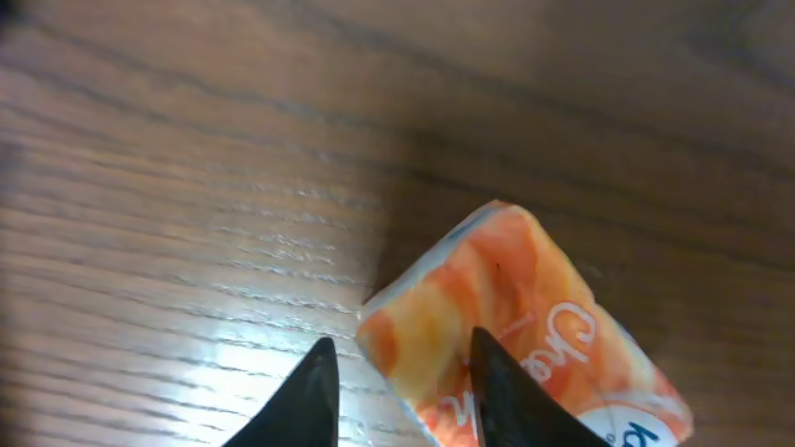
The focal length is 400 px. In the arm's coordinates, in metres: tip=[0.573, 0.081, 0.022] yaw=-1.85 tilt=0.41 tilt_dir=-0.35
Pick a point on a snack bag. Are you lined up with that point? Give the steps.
Snack bag: pixel (495, 281)
Going straight down, the gripper lands at: (392, 369)
Error right in the image ≈ 0.023 m
Error up in the image ≈ 0.021 m
Image right, in the arm's axes = (cos(yaw), sin(yaw)) = (cos(-1.85), sin(-1.85)) = (-0.276, -0.961)
Image up, in the arm's axes = (-sin(yaw), cos(yaw)) = (0.961, -0.276)
Move = error right * image right + error up * image up = 0.023 * (-0.276, -0.961) + 0.021 * (0.961, -0.276) = (0.014, -0.028) m
New position = tip + move = (0.573, 0.081) + (0.014, -0.028) = (0.587, 0.053) m
Length of the move = sqrt(0.014^2 + (-0.028)^2) = 0.031 m
Lined up (within 0.02 m)? 0.031 >= 0.02, so no
